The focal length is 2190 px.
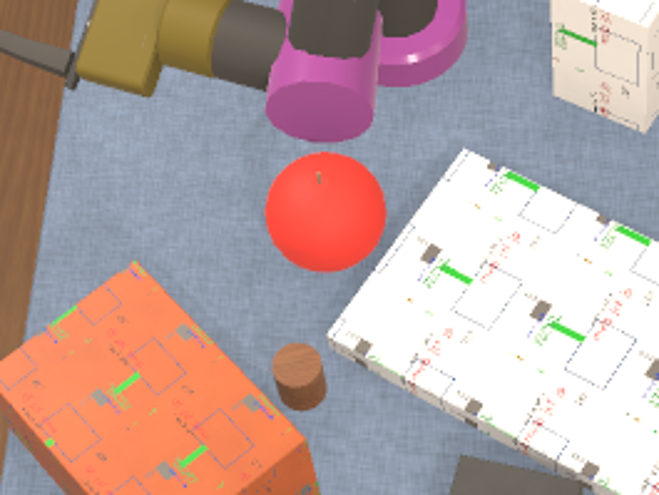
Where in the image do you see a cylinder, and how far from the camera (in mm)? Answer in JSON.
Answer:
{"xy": [299, 376], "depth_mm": 1387}

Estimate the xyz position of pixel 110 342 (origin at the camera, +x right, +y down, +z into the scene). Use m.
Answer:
(-0.136, 0.059, 1.360)

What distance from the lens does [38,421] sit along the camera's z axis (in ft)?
4.383

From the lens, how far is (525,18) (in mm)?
1556

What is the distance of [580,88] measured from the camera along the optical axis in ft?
4.897

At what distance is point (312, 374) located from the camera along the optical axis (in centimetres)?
138.7

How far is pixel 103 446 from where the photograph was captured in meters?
1.323

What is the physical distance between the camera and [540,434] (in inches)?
53.83

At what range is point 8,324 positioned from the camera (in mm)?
2491

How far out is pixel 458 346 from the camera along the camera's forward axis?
1405 millimetres
